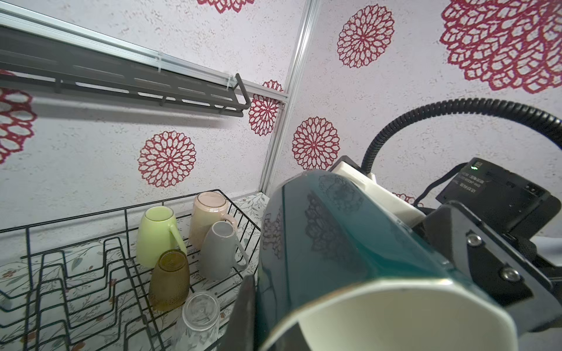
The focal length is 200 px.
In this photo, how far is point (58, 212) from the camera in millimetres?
447

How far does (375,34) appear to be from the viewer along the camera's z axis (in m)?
0.61

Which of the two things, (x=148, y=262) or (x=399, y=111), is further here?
(x=399, y=111)

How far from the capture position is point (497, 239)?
0.13 m

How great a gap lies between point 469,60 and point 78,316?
3.222ft

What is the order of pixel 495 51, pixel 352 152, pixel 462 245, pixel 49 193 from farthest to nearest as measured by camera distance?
1. pixel 352 152
2. pixel 495 51
3. pixel 49 193
4. pixel 462 245

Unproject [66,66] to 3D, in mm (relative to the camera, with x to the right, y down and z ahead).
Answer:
(-320, -163, 317)

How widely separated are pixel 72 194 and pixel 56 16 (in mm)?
332

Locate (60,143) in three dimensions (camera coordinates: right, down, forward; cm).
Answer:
(-41.9, -5.8, 40.5)

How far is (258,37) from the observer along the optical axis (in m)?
0.63

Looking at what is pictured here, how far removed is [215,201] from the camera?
49.2 cm

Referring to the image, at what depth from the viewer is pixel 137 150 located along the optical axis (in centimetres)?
51.7

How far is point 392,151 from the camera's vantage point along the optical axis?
24.43 inches

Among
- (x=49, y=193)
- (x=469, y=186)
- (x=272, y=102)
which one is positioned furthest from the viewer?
(x=272, y=102)

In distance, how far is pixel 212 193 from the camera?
0.52m

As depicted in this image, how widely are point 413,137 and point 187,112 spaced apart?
669mm

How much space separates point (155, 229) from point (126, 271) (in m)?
0.10

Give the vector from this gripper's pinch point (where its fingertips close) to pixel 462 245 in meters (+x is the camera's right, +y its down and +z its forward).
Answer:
(0.120, -0.011, 0.024)

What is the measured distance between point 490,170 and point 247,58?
2.057 ft

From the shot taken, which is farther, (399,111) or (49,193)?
(399,111)

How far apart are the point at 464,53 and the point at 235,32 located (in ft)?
1.97

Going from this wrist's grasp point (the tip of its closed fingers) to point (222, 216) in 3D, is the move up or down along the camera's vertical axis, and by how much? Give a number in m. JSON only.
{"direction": "down", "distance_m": 0.046}

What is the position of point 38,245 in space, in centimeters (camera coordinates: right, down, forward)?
(-49.7, 14.8, 43.2)

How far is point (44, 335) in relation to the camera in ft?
1.00

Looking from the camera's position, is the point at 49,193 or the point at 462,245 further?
the point at 49,193

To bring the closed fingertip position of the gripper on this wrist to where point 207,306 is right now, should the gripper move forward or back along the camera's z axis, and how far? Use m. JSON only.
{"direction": "forward", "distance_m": 0.219}

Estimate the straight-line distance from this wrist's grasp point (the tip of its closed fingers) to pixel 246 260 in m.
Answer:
0.39
